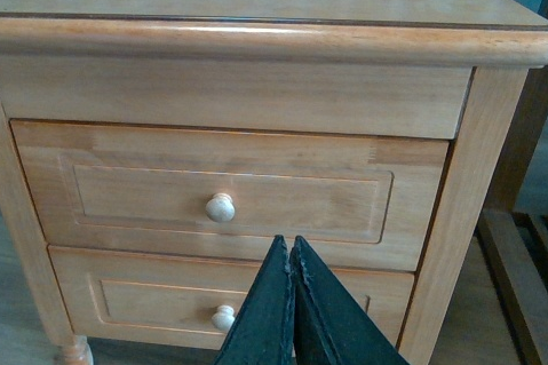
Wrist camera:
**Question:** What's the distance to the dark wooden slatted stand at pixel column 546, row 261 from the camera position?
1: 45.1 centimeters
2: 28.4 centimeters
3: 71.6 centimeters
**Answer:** 3

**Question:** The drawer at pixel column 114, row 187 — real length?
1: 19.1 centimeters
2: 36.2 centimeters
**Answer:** 2

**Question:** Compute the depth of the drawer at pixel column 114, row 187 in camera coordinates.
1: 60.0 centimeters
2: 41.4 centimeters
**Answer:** 2

